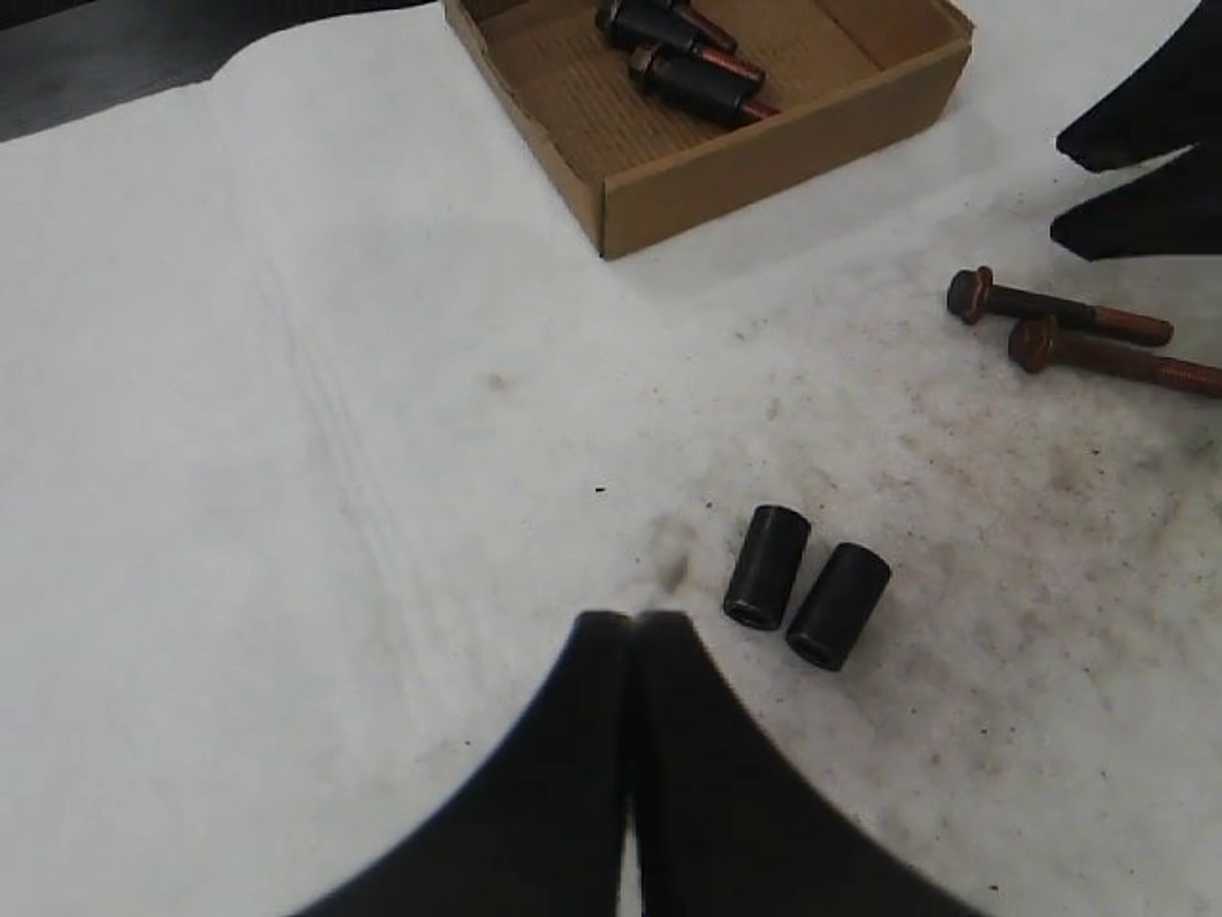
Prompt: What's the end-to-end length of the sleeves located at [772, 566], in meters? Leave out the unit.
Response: 0.036

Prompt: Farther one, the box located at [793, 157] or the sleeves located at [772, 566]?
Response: box

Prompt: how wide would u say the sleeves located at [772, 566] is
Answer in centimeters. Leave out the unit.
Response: 1.7

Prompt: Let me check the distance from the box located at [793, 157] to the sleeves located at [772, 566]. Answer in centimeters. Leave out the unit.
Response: 15.9

